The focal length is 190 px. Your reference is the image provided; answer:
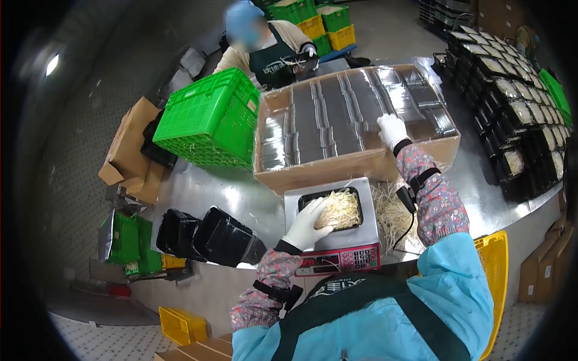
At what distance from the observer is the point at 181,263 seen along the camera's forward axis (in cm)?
151.7

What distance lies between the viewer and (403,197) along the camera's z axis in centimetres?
38.1

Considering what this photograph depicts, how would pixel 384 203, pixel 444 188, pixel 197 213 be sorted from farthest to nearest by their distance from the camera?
pixel 197 213 > pixel 384 203 > pixel 444 188

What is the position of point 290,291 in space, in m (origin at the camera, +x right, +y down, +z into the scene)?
(-0.014, 0.280, 0.397)

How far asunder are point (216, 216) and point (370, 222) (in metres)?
0.50

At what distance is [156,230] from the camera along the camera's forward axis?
963 mm

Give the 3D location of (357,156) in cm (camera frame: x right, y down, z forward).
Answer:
(18.4, -6.5, 53.1)

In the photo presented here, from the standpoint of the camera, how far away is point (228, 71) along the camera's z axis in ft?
2.10

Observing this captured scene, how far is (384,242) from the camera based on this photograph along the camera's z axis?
57.7cm

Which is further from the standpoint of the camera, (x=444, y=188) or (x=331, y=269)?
(x=331, y=269)

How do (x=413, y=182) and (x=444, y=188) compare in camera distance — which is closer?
(x=444, y=188)

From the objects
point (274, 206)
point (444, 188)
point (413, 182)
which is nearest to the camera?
point (444, 188)

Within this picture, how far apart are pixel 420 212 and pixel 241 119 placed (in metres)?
0.73

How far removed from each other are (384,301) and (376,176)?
464 millimetres

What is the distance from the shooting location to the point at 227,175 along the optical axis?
94.8 centimetres

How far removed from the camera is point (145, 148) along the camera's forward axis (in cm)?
100.2

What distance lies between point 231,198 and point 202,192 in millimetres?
239

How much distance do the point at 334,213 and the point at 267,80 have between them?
972mm

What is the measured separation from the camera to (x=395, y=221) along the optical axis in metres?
0.58

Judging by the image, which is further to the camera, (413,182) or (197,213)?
(197,213)

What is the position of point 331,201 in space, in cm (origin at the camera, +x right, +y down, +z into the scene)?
(9.7, 6.4, 50.7)

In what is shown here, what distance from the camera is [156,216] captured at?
40.92 inches

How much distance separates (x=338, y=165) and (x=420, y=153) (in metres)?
0.26
